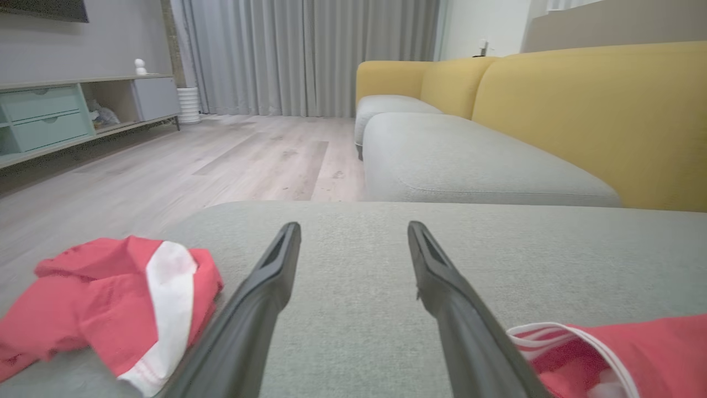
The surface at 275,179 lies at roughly 1.5m from the camera.
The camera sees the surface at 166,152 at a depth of 2.0m.
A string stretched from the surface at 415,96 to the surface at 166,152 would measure 2.3m.
